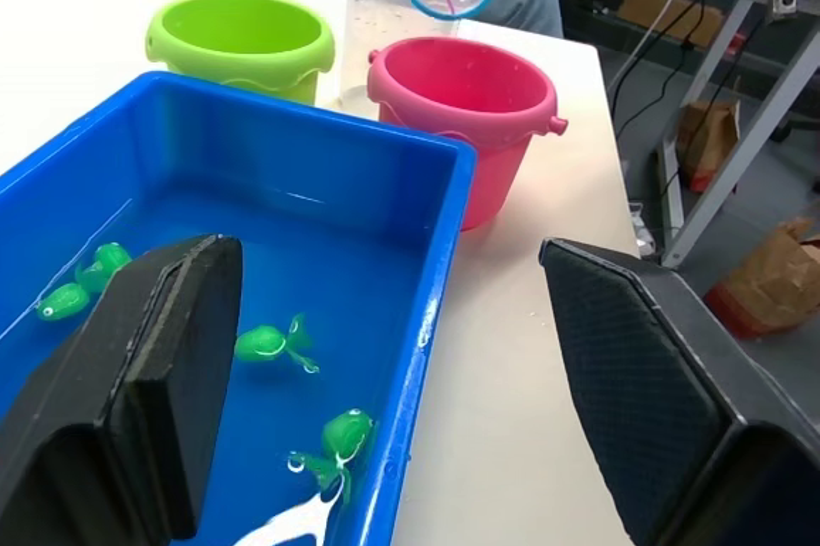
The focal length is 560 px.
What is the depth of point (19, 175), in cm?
21.6
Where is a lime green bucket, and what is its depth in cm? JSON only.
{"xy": [260, 43], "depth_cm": 36.5}
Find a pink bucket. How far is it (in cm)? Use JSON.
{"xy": [466, 90], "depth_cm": 35.0}
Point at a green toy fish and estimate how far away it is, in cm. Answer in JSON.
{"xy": [263, 343], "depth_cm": 22.8}
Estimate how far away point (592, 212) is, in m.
0.385
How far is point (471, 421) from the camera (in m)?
0.240
